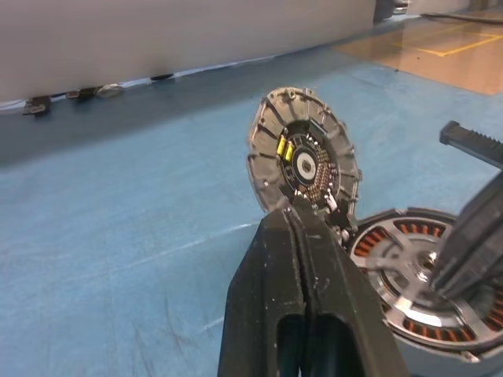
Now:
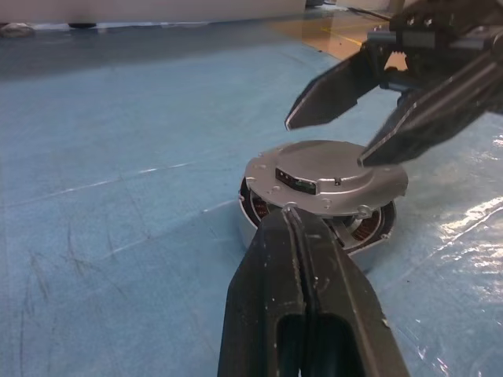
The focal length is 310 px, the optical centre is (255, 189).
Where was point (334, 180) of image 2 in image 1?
moved
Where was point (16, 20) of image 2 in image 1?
[109, 82]
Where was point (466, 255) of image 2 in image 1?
out of view
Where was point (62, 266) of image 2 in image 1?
[163, 341]
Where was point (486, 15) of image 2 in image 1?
out of view
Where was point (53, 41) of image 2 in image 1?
[138, 95]
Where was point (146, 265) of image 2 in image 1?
hidden
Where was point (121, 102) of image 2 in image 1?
[201, 153]
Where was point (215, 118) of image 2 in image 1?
hidden
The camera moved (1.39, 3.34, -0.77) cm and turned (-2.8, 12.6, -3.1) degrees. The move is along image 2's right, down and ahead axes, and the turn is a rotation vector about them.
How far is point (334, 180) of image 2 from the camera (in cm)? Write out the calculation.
Match in image 1: it moved, so can't triangulate
Estimated depth ≈ 16.2 cm
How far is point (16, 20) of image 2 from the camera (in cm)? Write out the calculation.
Match in image 1: (109, 82)
Lens distortion: too large to triangulate
Estimated depth ≈ 50.4 cm
